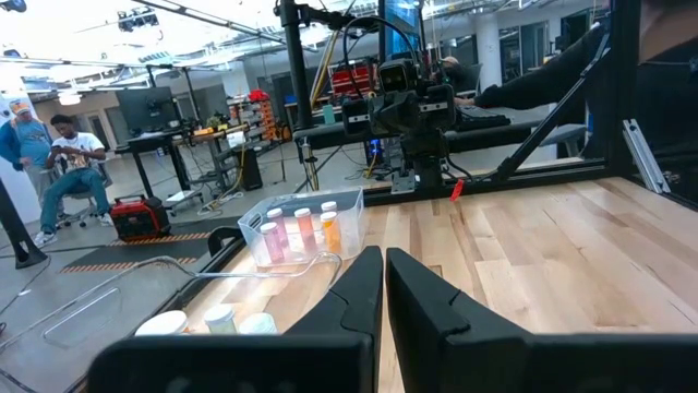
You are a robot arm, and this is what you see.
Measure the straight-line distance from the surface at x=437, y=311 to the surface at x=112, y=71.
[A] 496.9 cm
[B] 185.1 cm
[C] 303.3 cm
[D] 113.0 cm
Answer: A
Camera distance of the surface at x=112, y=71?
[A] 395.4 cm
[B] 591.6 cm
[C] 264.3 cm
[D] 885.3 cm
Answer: A
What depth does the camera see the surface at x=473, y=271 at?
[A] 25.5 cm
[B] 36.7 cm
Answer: B
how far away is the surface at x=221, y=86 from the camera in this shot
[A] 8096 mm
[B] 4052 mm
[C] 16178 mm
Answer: B
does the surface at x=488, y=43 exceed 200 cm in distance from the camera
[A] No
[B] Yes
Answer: B
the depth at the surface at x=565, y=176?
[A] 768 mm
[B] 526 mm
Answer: B
